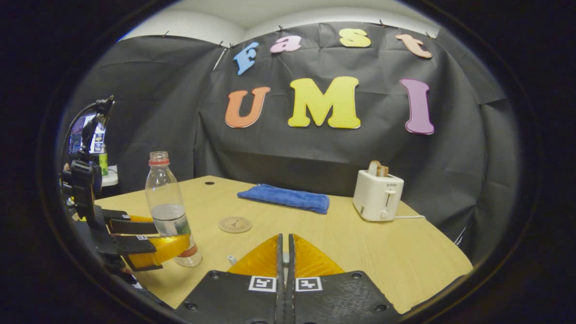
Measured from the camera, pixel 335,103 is 68 cm away.
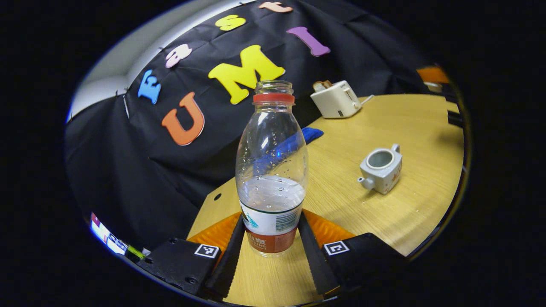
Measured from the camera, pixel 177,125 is 63 cm away.
